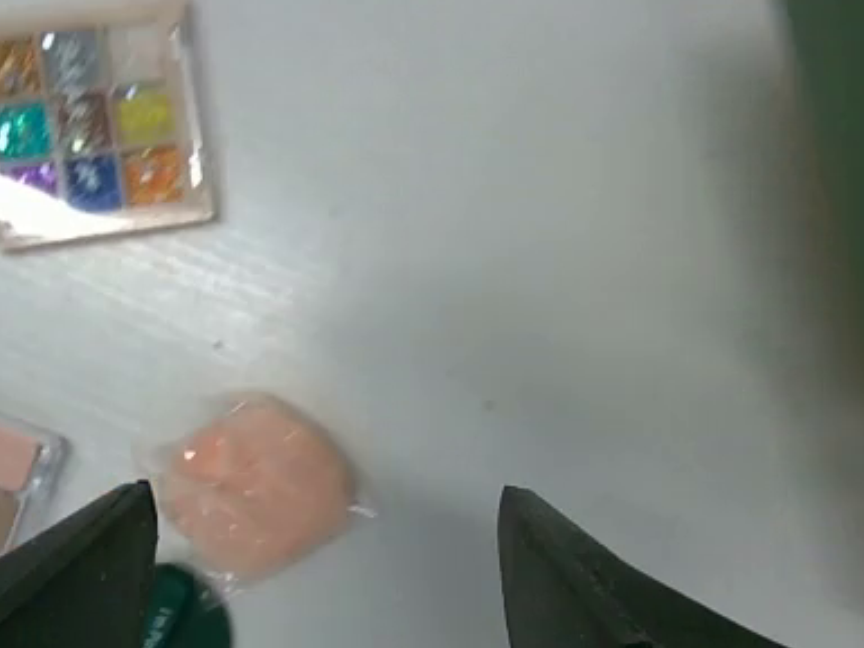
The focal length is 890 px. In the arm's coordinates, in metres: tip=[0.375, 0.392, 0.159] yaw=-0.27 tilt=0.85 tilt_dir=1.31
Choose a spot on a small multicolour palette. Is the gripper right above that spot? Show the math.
Small multicolour palette: at (79, 95)
Spot straight below the gripper: (343, 447)
Error right in the picture: about -0.082 m
Error up in the picture: about 0.108 m
Picture right, in the arm's axes = (cos(yaw), sin(yaw)) = (cos(-0.27), sin(-0.27)) = (0.964, -0.267)
Picture up, in the arm's axes = (-sin(yaw), cos(yaw)) = (0.267, 0.964)
Move = error right * picture right + error up * picture up = -0.082 * (0.964, -0.267) + 0.108 * (0.267, 0.964) = (-0.050, 0.126) m
Goal = tip + move = (0.375, 0.392) + (-0.050, 0.126) = (0.325, 0.518) m
Length of the move = sqrt((-0.050)^2 + 0.126^2) = 0.136 m
Lined up (within 0.02 m)? 0.136 >= 0.02, so no
